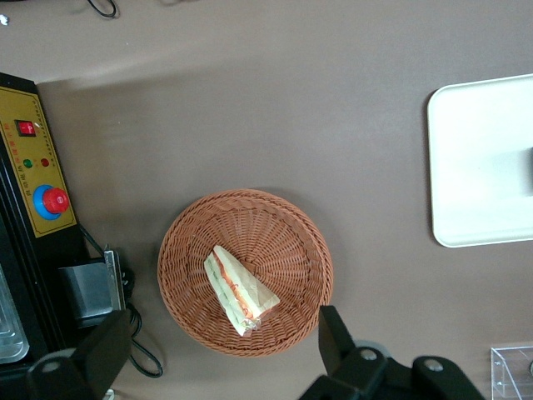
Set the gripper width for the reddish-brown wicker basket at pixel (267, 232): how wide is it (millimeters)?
around 292 millimeters
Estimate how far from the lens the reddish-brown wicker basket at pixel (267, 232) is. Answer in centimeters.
around 56.1 centimeters
